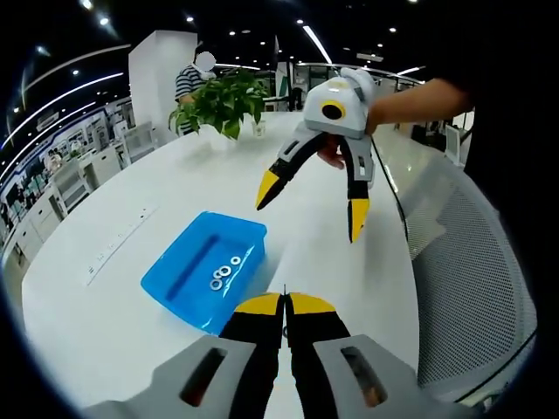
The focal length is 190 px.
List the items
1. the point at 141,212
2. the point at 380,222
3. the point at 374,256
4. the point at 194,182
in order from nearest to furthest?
the point at 374,256 < the point at 380,222 < the point at 141,212 < the point at 194,182

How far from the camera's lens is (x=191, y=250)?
26.9 centimetres

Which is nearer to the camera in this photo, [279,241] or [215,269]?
[215,269]

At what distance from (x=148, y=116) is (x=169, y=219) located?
325.4cm

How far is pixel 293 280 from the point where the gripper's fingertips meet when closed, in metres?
0.139

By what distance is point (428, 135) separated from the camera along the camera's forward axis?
142.47 inches

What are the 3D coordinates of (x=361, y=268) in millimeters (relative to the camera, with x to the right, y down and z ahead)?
(120, 90, 257)

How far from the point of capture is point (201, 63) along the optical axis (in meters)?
1.021

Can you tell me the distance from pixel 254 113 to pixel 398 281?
680mm

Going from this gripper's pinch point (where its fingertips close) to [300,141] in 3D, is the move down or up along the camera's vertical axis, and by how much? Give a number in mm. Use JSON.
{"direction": "up", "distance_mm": 147}

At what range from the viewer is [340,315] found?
0.201m

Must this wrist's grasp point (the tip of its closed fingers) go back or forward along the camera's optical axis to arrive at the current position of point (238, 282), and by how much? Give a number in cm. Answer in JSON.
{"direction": "forward", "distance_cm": 9.3}

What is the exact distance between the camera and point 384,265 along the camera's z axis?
0.838 ft

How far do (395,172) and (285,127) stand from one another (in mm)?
2267

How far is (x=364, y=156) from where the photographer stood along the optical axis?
203 millimetres

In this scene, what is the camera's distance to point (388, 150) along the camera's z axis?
3275mm

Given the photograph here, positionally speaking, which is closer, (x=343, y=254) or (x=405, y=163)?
(x=343, y=254)

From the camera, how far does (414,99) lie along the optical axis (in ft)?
0.655

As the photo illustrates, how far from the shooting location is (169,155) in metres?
0.750

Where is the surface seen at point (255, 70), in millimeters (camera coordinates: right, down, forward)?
(-866, -4356, 4491)

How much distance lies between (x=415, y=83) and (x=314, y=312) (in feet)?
23.304

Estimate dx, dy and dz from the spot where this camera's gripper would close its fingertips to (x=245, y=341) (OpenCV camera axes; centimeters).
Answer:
(-1.8, -0.8, -5.8)

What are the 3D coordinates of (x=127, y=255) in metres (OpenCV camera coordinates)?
(-0.318, 0.093, 0.270)

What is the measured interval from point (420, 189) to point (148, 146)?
2.811m

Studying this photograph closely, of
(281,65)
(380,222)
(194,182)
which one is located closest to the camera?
(380,222)

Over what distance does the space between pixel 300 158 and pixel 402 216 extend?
295 millimetres
